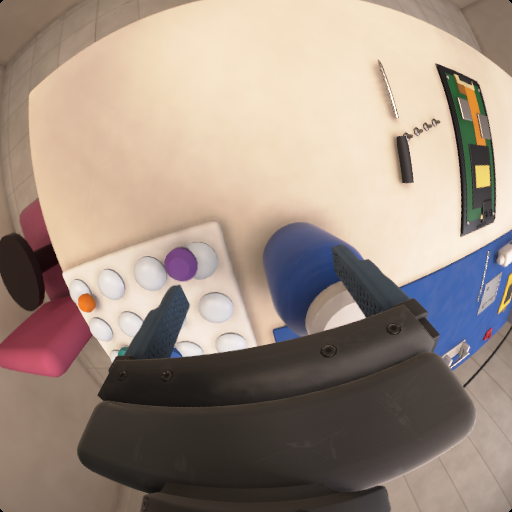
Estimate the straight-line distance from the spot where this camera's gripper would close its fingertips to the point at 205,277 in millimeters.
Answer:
145

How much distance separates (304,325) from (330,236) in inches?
3.62

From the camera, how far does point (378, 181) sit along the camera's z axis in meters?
0.280

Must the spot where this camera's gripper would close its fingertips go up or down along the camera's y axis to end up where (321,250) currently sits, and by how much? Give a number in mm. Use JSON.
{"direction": "up", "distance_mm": 21}

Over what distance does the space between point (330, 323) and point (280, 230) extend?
0.159 meters

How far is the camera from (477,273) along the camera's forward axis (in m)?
0.363

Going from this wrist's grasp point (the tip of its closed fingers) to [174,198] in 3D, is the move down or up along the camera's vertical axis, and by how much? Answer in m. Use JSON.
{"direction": "up", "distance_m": 0.092}

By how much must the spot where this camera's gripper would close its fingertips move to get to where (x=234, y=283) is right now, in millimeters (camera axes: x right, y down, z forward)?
(-30, 22, 144)

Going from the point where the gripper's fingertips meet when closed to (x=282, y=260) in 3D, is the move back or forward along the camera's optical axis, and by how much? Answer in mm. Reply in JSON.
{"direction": "forward", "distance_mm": 56}

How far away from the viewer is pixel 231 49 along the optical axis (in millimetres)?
201

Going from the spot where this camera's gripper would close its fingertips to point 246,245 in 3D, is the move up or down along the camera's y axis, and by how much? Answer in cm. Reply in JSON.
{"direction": "up", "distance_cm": 3.0}

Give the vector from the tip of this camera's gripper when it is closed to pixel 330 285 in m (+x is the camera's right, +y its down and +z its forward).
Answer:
(0.059, 0.007, 0.012)

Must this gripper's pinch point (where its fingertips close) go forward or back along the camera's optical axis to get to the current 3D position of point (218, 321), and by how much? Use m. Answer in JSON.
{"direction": "forward", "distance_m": 0.147}

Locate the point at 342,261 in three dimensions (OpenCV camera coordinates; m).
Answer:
(0.052, 0.003, 0.124)

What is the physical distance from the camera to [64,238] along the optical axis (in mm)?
264

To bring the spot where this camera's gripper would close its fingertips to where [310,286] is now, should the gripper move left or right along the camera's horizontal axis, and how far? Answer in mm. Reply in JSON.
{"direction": "right", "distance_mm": 45}

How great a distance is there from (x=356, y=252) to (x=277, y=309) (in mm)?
94

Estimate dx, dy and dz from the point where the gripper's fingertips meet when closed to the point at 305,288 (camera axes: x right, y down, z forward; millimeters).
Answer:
(41, 11, 25)

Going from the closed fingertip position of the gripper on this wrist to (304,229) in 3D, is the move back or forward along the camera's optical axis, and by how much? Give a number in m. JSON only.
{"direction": "forward", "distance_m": 0.092}

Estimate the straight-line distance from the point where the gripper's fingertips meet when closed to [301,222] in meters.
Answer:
0.158
